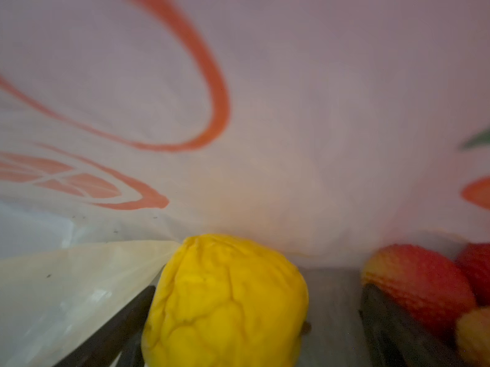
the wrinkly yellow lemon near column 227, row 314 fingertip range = 0.03 m.
